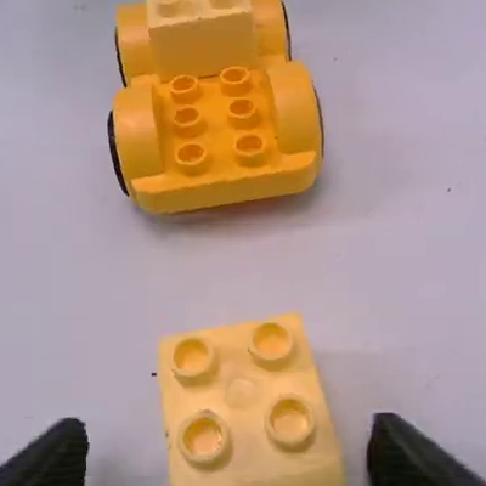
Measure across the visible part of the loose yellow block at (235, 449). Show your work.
Actual span ≈ 3.2 cm
Edge pixels: (168, 462), (335, 431)
Apparent span = sqrt((335 - 168)^2 + (462 - 431)^2) = 170 px
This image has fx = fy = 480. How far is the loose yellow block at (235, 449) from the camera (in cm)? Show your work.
Depth = focal length * actual span / apparent span = 480 * 3.2 / 170 = 9.0 cm
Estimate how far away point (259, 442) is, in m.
0.088
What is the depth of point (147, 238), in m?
0.145
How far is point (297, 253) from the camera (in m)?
0.136
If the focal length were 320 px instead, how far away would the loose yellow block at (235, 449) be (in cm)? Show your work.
Depth = focal length * actual span / apparent span = 320 * 3.2 / 170 = 6.0 cm
